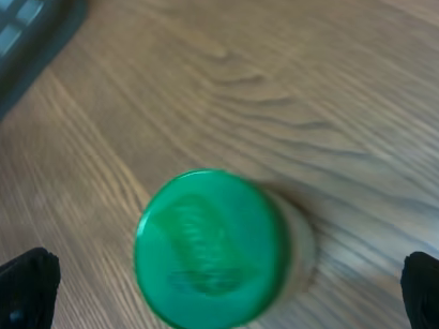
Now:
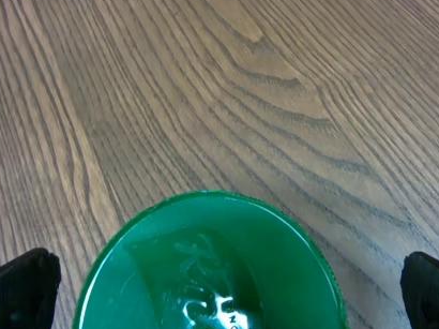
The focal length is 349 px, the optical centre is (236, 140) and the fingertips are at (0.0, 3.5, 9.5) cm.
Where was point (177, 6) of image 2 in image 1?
[161, 52]
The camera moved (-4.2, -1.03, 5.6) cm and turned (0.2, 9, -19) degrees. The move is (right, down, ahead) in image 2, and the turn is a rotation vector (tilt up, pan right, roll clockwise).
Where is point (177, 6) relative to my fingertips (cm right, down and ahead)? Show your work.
Match in image 1: (161, 52)
Lens distortion: small
With the camera's turn undone = (161, 52) rotated by (-0.2, -9, 19) degrees = (137, 20)
Disparity in x = 137 - 177 = -40 px
Pixels from centre = 137 - 236 = -99 px
Depth = (focal length × move right - pixels from centre × move ahead) / disparity = (349 × (-4.2) - (-99) × 5.6) / (-40) = (-1465.8 - (-554.4)) / (-40) = -911.4 / (-40) = 22.8 cm
Right of the camera = (x - centre x) × depth / focal length = (177 - 236) × 22.8 / 349 = -3.9 cm
Down from the camera = (y - centre y) × depth / focal length = (6 - 140) × 22.8 / 349 = -8.8 cm
From the fingertips = (right, down, depth) - fingertips = (-3.9, -8.8, 22.8) - (0.0, 3.5, 9.5) = (-3.9, -12.3, 13.3) cm
Between the fingers? no
